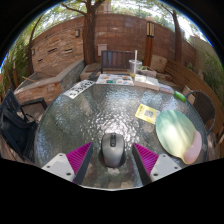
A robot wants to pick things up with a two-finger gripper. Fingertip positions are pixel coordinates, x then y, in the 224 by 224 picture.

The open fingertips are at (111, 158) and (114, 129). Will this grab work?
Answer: No

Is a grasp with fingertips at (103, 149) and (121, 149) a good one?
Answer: No

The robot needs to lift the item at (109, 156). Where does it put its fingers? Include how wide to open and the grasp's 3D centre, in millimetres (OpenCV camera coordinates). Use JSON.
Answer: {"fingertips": [[96, 148], [128, 150]], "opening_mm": 77, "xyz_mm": [1, 93, 198]}

